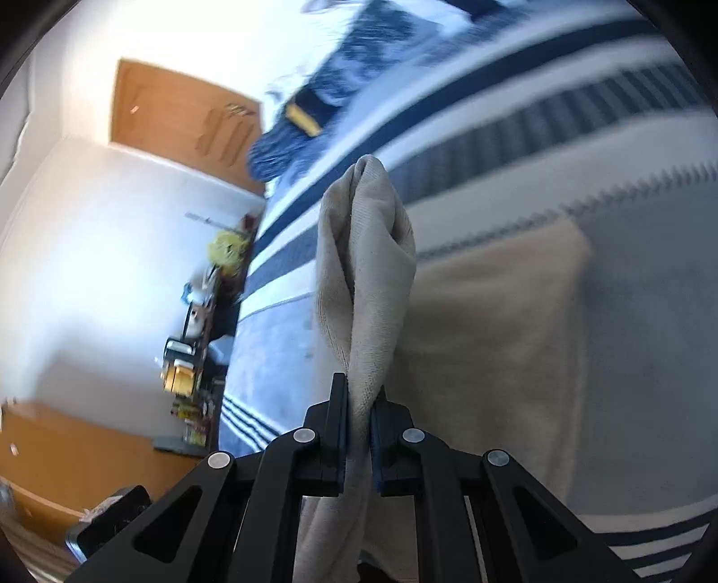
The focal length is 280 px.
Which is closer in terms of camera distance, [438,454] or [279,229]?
[438,454]

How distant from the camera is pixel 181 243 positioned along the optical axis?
193.8 centimetres

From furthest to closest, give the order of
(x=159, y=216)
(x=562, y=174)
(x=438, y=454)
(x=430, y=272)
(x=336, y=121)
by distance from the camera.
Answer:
(x=159, y=216)
(x=336, y=121)
(x=430, y=272)
(x=562, y=174)
(x=438, y=454)

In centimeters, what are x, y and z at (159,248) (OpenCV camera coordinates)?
(-159.4, -49.3, 180.7)

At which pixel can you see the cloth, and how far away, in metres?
[494, 322], 0.199 metres

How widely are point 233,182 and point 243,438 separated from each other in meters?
2.443

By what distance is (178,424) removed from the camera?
165.7 cm

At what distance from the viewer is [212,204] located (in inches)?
85.98

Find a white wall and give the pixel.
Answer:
[112, 251]

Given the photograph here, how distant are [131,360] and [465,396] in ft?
7.328

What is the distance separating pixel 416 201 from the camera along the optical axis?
0.324 metres

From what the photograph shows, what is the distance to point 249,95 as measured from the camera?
1.410 metres

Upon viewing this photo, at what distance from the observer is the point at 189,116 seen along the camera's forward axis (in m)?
1.479

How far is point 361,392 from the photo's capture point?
10.2 centimetres

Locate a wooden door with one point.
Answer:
(179, 116)

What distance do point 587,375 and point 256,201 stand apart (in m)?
2.824

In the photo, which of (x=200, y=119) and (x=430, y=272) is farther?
(x=200, y=119)

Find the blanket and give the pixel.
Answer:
(637, 287)

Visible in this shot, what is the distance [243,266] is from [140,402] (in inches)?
51.90

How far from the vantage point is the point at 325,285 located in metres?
0.142

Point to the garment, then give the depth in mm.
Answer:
(363, 265), 135 mm

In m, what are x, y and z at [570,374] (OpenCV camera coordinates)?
(0.148, 0.045, 0.144)

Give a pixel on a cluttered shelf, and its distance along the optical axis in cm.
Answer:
(197, 322), 147.7 cm
